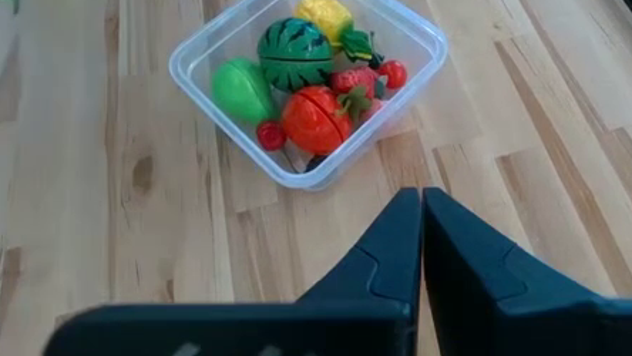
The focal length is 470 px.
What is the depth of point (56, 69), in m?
0.446
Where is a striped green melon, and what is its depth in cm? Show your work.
Location: (293, 47)
Endpoints: (285, 18), (304, 85)
Size in pixels = sqrt((304 - 285)^2 + (85 - 18)^2) = 70 px
True size: about 5.8 cm
Distance from the camera = focal length * true size / size in pixels = 470 * 5.8 / 70 = 38.9 cm
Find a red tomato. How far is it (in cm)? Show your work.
Location: (316, 121)
Endpoints: (292, 96), (339, 143)
Size in pixels = sqrt((339 - 292)^2 + (143 - 96)^2) = 66 px
True size: about 5.2 cm
Distance from the camera = focal length * true size / size in pixels = 470 * 5.2 / 66 = 37.0 cm
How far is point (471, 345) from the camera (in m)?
0.068
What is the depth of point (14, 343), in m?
0.333
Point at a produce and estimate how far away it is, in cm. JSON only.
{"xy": [319, 7], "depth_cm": 38.7}
